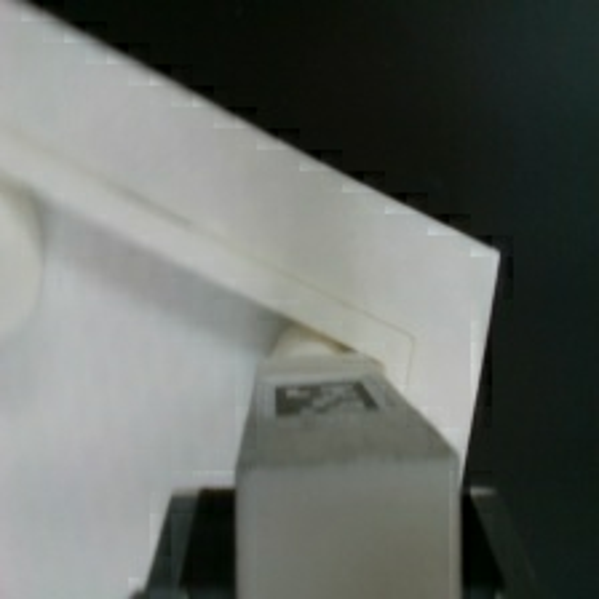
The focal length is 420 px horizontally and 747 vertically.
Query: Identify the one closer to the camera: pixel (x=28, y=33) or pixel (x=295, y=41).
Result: Pixel (x=28, y=33)
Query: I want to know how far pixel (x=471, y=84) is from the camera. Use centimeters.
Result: 14.8 centimeters
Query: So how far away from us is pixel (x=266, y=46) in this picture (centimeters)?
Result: 14.8 centimeters
